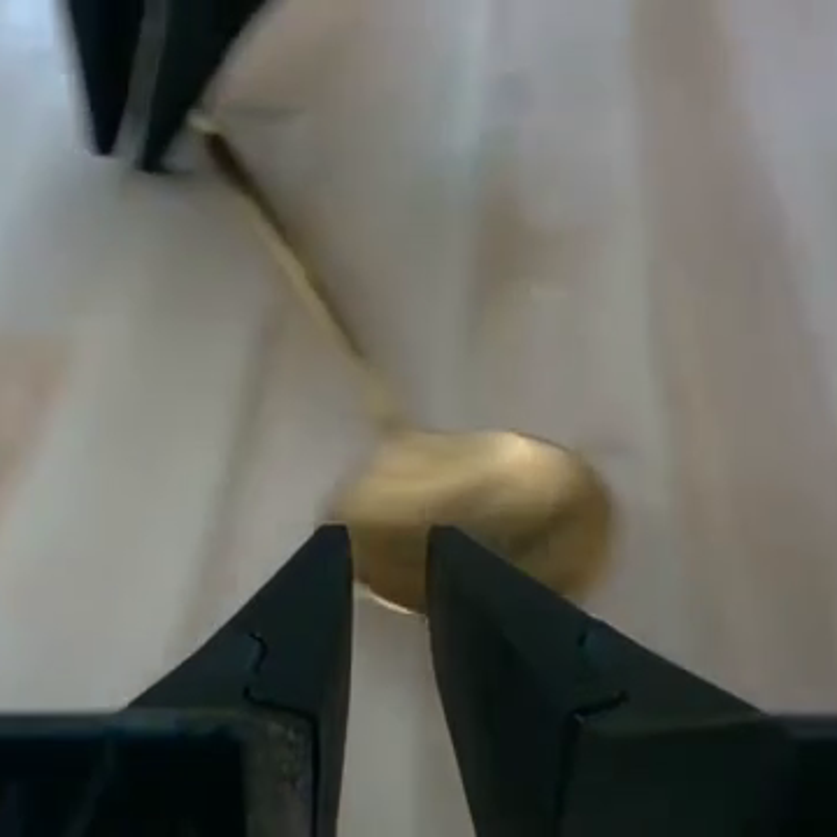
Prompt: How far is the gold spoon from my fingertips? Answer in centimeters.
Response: It's 3.0 cm.

